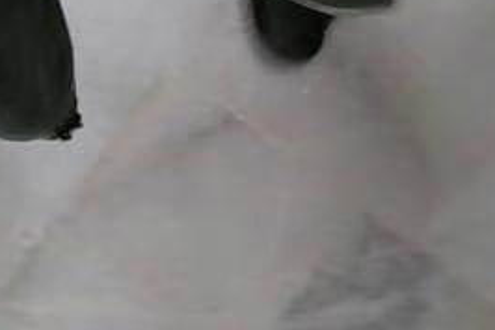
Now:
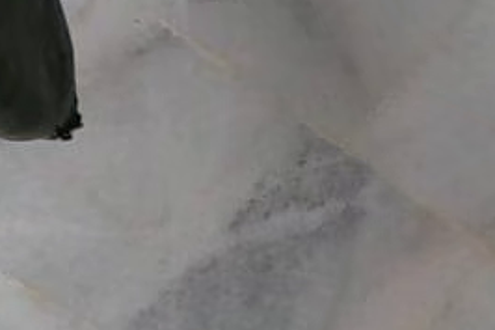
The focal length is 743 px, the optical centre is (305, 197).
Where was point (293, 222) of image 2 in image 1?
[352, 313]
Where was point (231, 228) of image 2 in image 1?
[287, 316]
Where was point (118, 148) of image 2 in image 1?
[177, 230]
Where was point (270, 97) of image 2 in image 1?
[333, 184]
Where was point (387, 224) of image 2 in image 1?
[452, 319]
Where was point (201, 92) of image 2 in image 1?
[263, 177]
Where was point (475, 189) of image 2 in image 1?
out of view
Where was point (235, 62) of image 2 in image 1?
[298, 147]
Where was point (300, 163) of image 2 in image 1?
[362, 252]
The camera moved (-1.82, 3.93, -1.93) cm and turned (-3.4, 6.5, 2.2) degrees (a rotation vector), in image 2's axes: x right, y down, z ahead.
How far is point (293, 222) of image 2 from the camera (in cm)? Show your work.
Same point in image 1: (352, 313)
Lens distortion: small
Corrected for the turn = (352, 313) rotated by (3.4, -6.5, -2.2) degrees = (271, 268)
Shift in y = 268 - 222 = 46 px
Pixels from centre = 268 - 197 = 71 px
Depth = (focal length * move down - pixels from centre * move ahead) / shift = (743 * 3.93 - 71 * (-1.93)) / 46 = (2919.99 - (-137.03)) / 46 = 3057.02 / 46 = 66.5 cm
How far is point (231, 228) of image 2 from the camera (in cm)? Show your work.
Same point in image 1: (287, 316)
Lens distortion: small
Corrected for the turn = (287, 316) rotated by (3.4, -6.5, -2.2) degrees = (206, 274)
Shift in y = 274 - 228 = 46 px
Pixels from centre = 274 - 197 = 77 px
Depth = (focal length * move down - pixels from centre * move ahead) / shift = (743 * 3.93 - 77 * (-1.93)) / 46 = (2919.99 - (-148.61)) / 46 = 3068.6 / 46 = 66.7 cm
